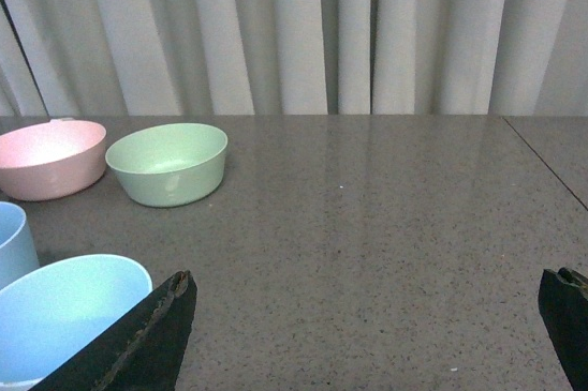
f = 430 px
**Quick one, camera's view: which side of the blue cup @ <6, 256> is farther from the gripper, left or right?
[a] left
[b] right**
[a] left

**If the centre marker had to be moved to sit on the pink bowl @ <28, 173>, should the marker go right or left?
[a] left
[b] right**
[a] left

